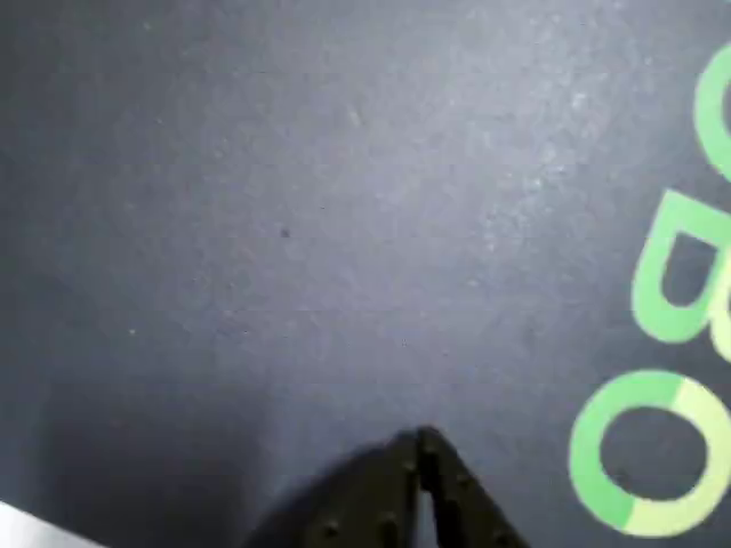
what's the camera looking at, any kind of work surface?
It's looking at a flat, dark grey surface with some scuffs and specks.
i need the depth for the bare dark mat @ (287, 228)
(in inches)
roughly 3.3 in
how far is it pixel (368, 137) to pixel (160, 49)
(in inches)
roughly 1.9 in
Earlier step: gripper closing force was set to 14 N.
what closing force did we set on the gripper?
The gripper closing force was set to 14 N.
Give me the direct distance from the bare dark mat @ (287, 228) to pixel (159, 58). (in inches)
roughly 1.8 in
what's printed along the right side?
big green and yellow-green letters
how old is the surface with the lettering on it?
The photo doesn't show how old it is, so I can't tell.
